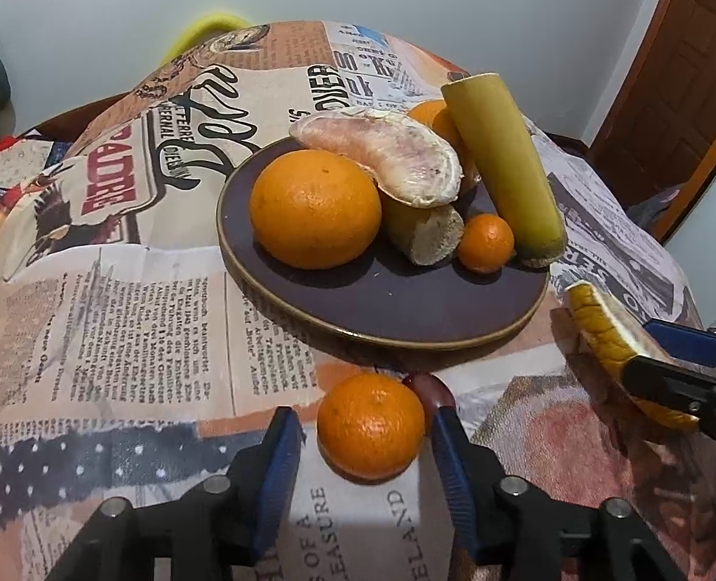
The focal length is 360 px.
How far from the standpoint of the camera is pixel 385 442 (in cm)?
10.6

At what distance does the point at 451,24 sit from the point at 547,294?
5.161 feet

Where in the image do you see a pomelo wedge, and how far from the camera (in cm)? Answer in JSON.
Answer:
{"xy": [383, 153], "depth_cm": 17.3}

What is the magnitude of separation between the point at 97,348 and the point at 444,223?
174mm

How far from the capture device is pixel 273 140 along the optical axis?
0.282 meters

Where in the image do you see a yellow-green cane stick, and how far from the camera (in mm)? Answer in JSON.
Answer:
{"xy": [506, 161], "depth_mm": 172}

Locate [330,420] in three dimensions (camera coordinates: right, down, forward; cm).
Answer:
(-0.9, 4.2, 11.1)

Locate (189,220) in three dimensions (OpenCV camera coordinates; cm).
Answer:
(-9.5, -4.1, 18.8)

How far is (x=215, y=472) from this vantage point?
0.364 feet

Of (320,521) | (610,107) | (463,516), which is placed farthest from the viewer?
(610,107)

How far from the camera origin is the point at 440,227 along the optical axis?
177mm

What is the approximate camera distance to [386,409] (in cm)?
11.2

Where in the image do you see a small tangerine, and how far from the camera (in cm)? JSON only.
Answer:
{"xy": [484, 242], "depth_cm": 18.1}

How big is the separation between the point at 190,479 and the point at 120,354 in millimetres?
63

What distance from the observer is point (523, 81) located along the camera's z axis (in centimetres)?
152.5

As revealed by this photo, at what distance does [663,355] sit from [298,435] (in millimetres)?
166

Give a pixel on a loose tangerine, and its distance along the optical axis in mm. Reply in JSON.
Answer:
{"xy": [370, 424], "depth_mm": 107}

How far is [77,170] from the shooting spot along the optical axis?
0.668 ft

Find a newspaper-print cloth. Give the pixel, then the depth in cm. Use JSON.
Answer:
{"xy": [101, 310], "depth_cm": 13.9}

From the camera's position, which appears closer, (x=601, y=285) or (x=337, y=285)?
(x=337, y=285)

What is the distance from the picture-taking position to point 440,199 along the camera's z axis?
157 millimetres

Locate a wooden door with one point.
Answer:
(704, 61)

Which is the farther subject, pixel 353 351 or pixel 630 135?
pixel 630 135
